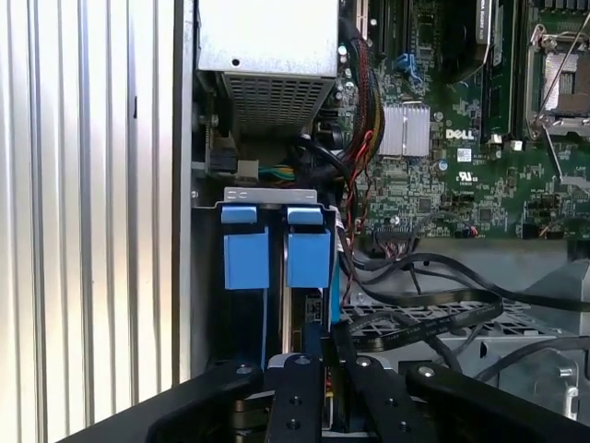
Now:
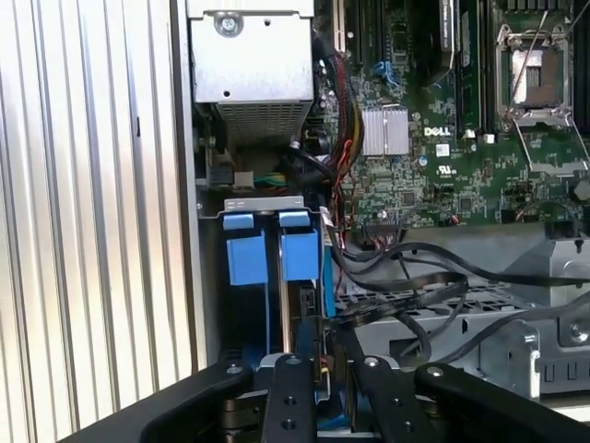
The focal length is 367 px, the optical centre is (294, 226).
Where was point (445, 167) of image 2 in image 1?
[466, 174]
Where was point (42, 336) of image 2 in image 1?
[12, 330]
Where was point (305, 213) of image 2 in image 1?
[318, 210]
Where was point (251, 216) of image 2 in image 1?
[254, 209]
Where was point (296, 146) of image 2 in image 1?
[307, 138]
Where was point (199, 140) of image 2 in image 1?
[199, 118]
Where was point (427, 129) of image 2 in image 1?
[449, 131]
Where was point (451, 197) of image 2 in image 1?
[470, 206]
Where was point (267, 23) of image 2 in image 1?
out of view
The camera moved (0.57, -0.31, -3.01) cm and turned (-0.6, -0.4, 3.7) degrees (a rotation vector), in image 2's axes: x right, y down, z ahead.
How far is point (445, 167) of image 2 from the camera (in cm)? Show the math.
Same point in image 1: (466, 174)
Lens distortion: small
Corrected for the turn = (466, 174) rotated by (0.6, 0.4, -3.7) degrees = (466, 159)
Parallax in x = 466 - 445 = 21 px
Pixels from centre = 466 - 294 = 172 px
Depth = (focal length · move right - pixels from centre · move ahead) / parallax = (367 · 0.57 - 172 · (-3.01)) / 21 = (209.19 - (-517.72)) / 21 = 726.91 / 21 = 34.6 cm
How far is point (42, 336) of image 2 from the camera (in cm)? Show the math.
Same point in image 1: (12, 330)
Lens distortion: small
Corrected for the turn = (12, 330) rotated by (0.6, 0.4, -3.7) degrees = (24, 343)
Parallax in x = 24 - 42 = -18 px
Pixels from centre = 24 - 294 = -270 px
Depth = (focal length · move right - pixels from centre · move ahead) / parallax = (367 · 0.57 - (-270) · (-3.01)) / (-18) = (209.19 - 812.7) / (-18) = -603.51 / (-18) = 33.5 cm
